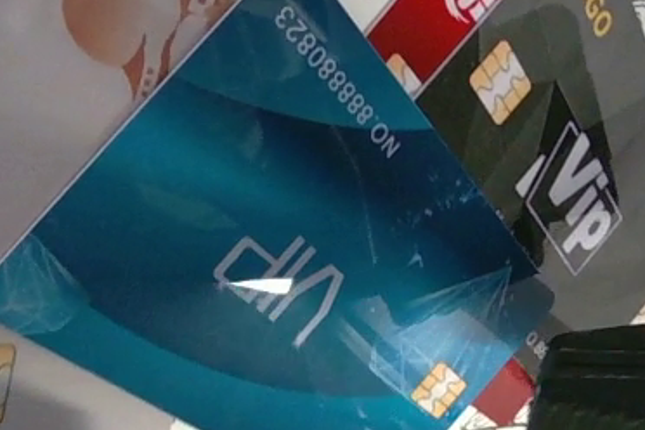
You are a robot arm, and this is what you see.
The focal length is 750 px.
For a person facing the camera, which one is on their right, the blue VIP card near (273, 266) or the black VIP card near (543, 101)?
the blue VIP card

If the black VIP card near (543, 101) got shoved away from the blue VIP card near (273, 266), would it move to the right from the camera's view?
yes

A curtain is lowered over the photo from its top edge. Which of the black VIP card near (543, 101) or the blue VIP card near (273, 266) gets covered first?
the black VIP card

